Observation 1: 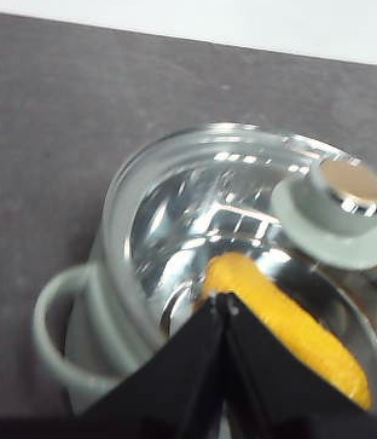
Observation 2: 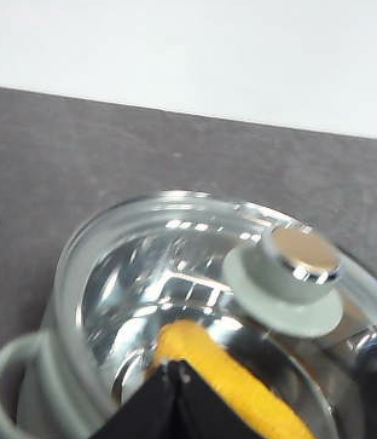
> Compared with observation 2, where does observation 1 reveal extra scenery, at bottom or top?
bottom
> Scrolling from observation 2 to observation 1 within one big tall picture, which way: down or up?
down
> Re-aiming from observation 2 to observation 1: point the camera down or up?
down
